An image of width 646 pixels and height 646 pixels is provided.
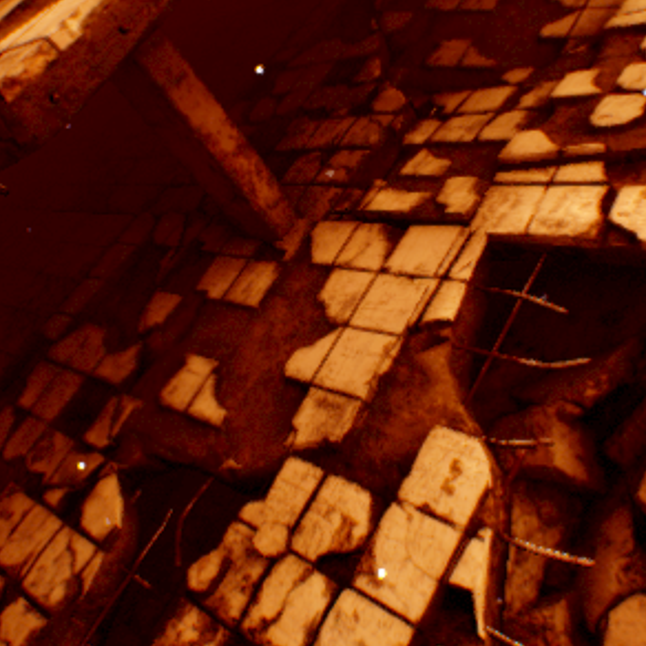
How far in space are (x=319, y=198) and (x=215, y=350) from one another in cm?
190

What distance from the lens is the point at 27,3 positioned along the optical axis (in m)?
4.65

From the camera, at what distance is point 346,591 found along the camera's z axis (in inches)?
170

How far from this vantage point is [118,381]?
6902 mm

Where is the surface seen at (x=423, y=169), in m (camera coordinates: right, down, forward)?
(0.94, -1.47, 6.47)

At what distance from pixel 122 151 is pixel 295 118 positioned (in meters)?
3.57

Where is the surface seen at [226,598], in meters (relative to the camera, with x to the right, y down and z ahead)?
(-0.61, 1.70, 4.75)

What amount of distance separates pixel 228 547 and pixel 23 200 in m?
9.01

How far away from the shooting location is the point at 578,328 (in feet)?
23.5

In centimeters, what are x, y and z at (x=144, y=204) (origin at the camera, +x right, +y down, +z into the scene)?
(-233, -159, 914)

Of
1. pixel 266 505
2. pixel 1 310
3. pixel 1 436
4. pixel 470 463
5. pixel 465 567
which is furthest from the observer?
pixel 1 310

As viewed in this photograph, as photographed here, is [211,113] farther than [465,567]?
Yes

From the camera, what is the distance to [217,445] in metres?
5.73

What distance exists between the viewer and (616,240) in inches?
193

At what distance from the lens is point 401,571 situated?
4190mm

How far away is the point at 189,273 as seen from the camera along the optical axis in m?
7.62

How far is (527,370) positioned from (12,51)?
562 centimetres

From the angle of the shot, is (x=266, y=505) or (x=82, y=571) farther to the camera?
(x=82, y=571)

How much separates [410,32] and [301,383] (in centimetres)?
561

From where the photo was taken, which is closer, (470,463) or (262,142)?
(470,463)

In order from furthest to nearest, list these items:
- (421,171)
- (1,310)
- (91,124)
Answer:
(91,124) → (1,310) → (421,171)

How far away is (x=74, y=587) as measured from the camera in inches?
222

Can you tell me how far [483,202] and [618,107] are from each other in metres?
1.37
